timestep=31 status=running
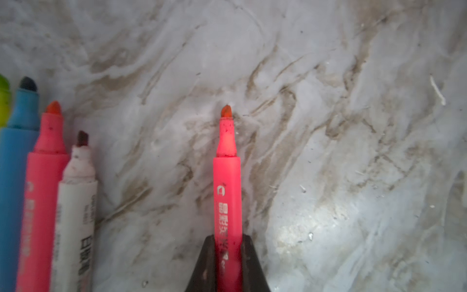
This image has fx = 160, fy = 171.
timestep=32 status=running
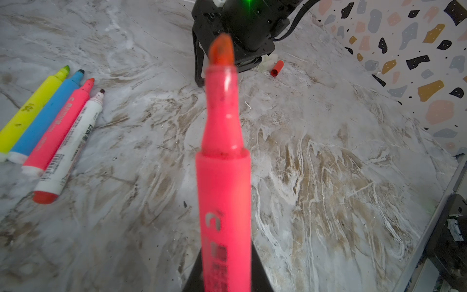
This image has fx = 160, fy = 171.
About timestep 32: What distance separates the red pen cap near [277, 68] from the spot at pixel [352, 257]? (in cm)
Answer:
32.2 cm.
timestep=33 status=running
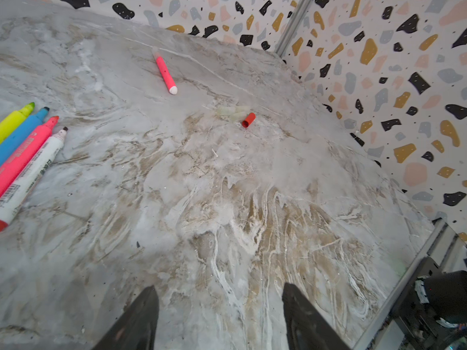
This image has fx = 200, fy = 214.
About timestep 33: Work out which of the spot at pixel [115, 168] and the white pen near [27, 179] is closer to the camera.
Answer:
The white pen near [27, 179].
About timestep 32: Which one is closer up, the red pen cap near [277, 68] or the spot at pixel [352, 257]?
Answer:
The spot at pixel [352, 257].
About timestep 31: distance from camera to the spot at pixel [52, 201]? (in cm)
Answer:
8.5 cm.
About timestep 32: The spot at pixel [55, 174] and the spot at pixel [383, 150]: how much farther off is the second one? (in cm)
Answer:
19.6 cm.
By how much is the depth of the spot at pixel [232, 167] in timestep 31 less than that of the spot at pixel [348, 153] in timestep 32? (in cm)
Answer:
22.2 cm.
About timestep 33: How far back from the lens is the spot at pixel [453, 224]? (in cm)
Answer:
54.7 cm.
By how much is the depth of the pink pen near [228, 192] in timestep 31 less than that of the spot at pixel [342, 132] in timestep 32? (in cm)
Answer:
24.5 cm.
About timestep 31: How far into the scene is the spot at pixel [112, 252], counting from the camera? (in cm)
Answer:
9.8 cm.
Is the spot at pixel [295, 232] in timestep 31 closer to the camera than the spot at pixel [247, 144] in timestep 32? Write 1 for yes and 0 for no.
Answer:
1
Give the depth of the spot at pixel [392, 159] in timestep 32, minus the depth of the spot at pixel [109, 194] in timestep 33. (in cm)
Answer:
11.0 cm.
